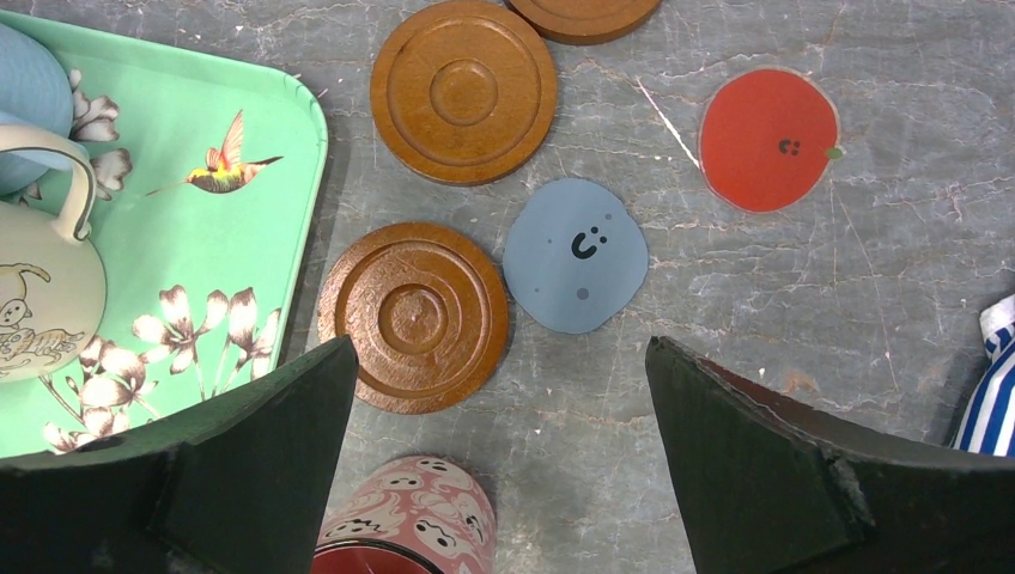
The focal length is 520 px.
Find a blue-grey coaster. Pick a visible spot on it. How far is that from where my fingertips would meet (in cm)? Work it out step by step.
Where the fingertips would meet: at (499, 347), depth: about 15.0 cm
Blue-grey coaster: at (576, 250), depth: about 30.2 cm
Forward = object depth - fingertip depth = 30.2 - 15.0 = 15.2 cm
Right of the fingertips: about 4.3 cm
Down from the fingertips: about -3.9 cm
Total distance = sqrt(forward^2 + right^2 + down^2) = sqrt(15.2^2 + 4.3^2 + (-3.9)^2) = 16.3 cm
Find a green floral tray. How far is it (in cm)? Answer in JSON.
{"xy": [199, 242], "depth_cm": 30.8}
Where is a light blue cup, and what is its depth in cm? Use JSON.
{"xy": [36, 98], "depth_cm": 28.7}
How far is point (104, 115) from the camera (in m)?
0.313
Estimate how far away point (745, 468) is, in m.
0.090
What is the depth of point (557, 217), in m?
0.303
